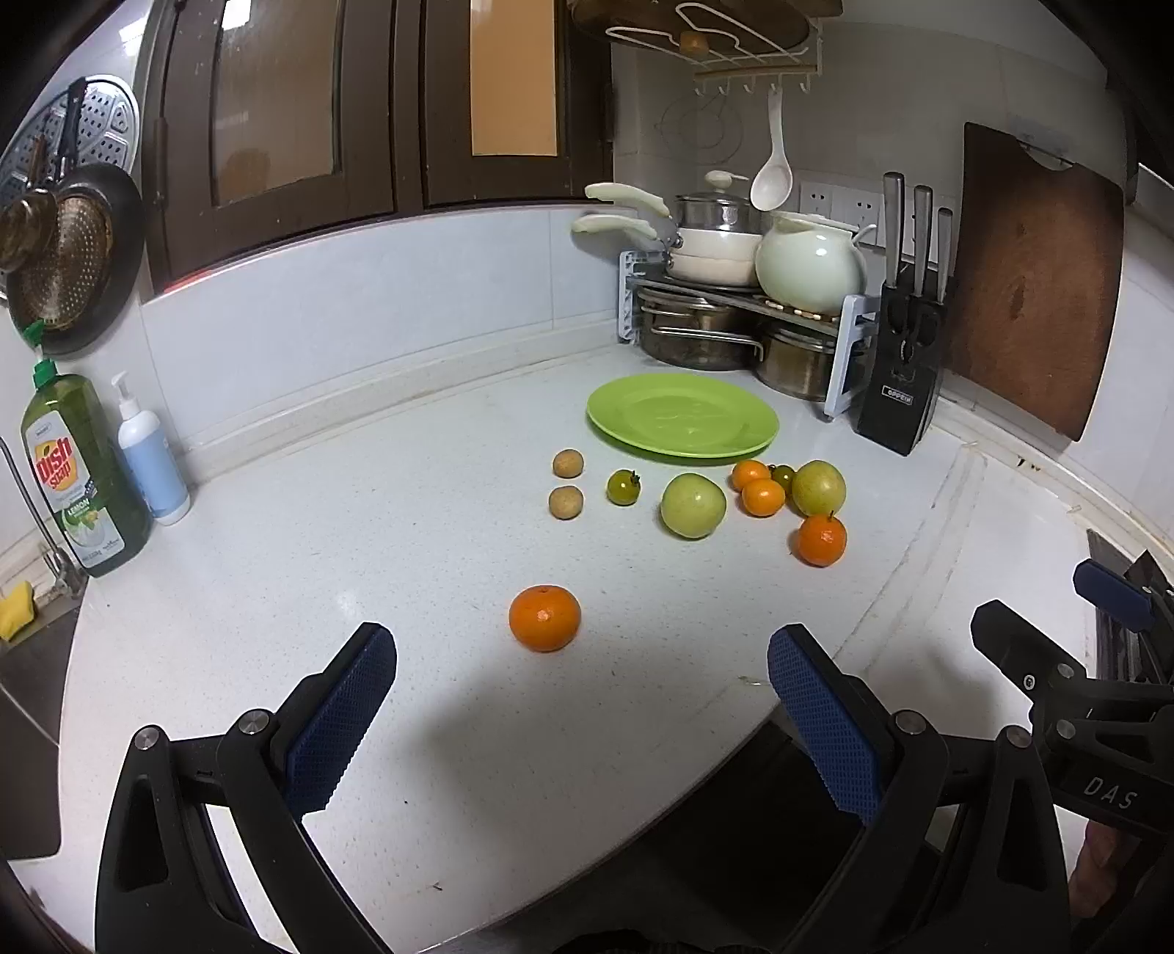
If an editor dragged the two together until they overlapped, respecting occlusion by depth, which of the knife block at 902,389 or the orange at 544,614 would stay fully visible? Answer: The orange
Pushing the knife block at 902,389 from its right side in the image, would it travel toward the edge or the middle of the photo? Answer: The middle
Which side should I shove the knife block at 902,389 from, right or left, so it slides out of the frame across the more distant side edge? Answer: Right
Taking the top-left corner as the origin, which would have the maximum y pixel coordinate, the knife block at 902,389 or the orange at 544,614? Answer: The orange
Scanning upward from the bottom edge of the image, which of the orange at 544,614 or the knife block at 902,389 do you hit first? Answer: The orange
